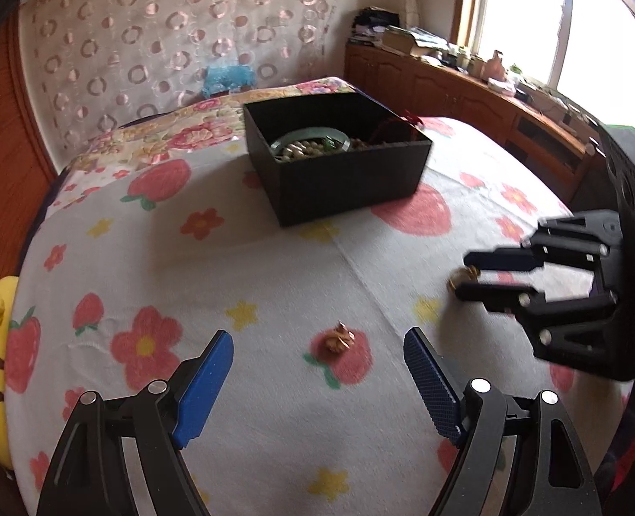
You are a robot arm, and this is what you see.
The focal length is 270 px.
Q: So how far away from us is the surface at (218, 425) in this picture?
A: Estimated at 10.9 cm.
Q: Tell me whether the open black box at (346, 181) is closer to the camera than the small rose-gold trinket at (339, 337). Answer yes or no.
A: No.
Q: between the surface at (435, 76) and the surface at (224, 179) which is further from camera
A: Probably the surface at (435, 76).
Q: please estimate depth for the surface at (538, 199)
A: The camera is 25.3 cm from the surface at (538, 199).
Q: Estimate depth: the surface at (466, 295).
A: 15.0 cm.
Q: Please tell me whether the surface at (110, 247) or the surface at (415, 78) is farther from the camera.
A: My answer is the surface at (415, 78).
